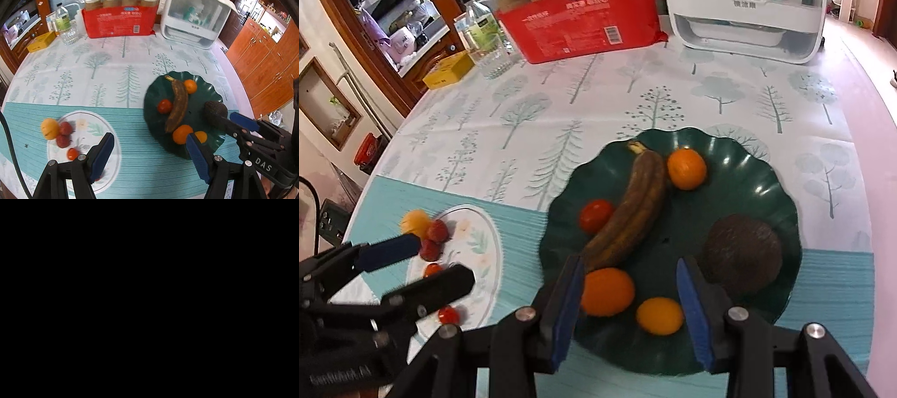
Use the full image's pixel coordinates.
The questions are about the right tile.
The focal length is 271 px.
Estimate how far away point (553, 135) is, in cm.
36.5
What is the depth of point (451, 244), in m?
0.306
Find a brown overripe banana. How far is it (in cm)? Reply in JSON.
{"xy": [633, 206], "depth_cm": 23.4}
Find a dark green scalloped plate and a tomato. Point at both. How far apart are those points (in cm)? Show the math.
Dark green scalloped plate: at (736, 182), depth ≈ 25.0 cm
Tomato: at (596, 216), depth ≈ 24.8 cm
Offset across the image ≈ 13.9 cm
Depth offset = 25.0 - 24.8 = 0.2 cm
Total distance = sqrt(offset across the image^2 + depth offset^2) = sqrt(13.9^2 + 0.2^2) = 13.9 cm
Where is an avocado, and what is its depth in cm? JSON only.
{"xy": [744, 254], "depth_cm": 17.5}
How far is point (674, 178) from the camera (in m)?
0.255
